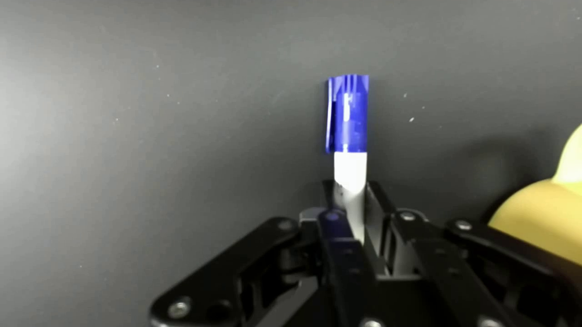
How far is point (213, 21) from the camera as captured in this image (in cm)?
16.4

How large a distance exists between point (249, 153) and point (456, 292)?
0.385 ft

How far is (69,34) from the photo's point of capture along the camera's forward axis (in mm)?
162

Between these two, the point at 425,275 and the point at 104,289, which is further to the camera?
the point at 104,289

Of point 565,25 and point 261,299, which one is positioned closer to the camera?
point 261,299

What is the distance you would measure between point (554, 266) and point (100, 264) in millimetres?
197

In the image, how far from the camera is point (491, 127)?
177mm

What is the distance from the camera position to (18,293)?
0.582 feet

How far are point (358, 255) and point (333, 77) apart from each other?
0.102 metres

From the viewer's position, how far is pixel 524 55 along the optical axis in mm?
173

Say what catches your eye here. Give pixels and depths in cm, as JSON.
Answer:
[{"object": "marker", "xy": [351, 125], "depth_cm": 15.7}, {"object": "mug", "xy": [541, 216], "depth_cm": 15.2}]

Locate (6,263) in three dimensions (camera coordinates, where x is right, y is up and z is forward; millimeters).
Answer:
(-150, -51, 175)

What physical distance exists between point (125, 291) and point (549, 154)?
0.790 feet

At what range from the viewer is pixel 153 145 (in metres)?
0.170

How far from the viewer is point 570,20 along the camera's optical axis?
0.564 ft

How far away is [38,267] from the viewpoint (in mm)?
176

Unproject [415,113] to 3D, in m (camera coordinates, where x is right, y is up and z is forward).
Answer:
(0.064, 0.027, 0.174)

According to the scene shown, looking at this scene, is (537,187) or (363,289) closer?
(363,289)
